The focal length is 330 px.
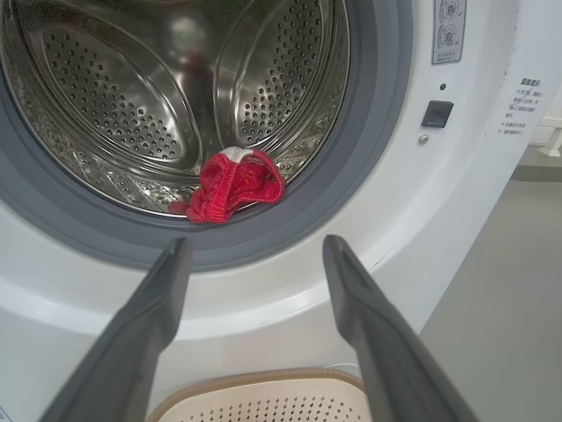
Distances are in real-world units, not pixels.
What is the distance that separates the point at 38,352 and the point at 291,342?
0.27 m

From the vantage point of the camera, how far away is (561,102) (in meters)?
1.41

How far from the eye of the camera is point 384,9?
8.99 inches

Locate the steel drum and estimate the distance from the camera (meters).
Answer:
(128, 90), 0.541 meters

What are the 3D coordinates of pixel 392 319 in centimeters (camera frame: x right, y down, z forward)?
(2.4, 2.3, 7.1)

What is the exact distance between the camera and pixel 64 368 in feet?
1.06

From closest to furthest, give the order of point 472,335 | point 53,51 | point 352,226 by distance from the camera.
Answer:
point 352,226
point 53,51
point 472,335

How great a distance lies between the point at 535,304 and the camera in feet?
2.65

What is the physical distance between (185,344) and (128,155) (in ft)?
1.29

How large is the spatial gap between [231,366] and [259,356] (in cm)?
3.6

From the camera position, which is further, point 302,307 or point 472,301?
point 472,301

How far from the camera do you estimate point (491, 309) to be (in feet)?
2.53

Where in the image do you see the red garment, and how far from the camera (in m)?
(232,186), 0.348 m

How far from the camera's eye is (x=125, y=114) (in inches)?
22.08

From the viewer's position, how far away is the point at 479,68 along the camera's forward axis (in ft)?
0.87

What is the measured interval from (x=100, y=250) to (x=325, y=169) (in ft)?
0.71

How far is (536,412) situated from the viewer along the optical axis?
572 millimetres

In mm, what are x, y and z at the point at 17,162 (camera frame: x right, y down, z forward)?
(-200, -37, 233)
